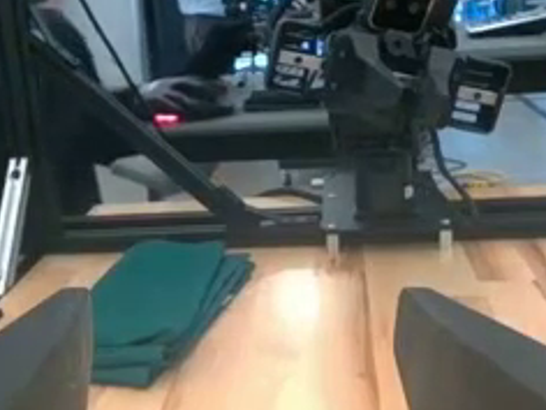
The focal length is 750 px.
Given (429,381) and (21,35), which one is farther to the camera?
(21,35)

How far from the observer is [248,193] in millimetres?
1006

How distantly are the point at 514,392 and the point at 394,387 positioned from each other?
17.13 inches

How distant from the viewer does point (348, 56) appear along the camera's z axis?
56.3cm

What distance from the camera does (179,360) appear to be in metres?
0.55

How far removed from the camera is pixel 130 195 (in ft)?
3.08

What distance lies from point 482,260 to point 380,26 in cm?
24.2

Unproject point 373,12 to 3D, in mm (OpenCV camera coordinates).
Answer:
(75, -149, 588)

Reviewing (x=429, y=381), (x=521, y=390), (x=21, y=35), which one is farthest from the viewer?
(x=21, y=35)

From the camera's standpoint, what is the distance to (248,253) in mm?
760

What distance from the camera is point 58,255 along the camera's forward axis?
78.8 centimetres

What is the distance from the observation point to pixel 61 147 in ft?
2.70

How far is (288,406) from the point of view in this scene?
0.48 meters

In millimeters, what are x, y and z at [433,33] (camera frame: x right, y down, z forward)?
(123, -134, 600)

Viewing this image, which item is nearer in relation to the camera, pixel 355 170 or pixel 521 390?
pixel 521 390

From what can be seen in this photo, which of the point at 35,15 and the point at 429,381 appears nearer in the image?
the point at 429,381

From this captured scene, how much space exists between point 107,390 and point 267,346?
0.406 ft

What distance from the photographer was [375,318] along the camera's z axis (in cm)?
60.0

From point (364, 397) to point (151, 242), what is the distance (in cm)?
31.9

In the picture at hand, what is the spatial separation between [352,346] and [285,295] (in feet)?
0.36

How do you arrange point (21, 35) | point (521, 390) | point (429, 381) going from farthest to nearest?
point (21, 35)
point (429, 381)
point (521, 390)

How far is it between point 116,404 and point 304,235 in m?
0.32

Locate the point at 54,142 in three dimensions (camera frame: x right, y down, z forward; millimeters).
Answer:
(-245, -70, 813)
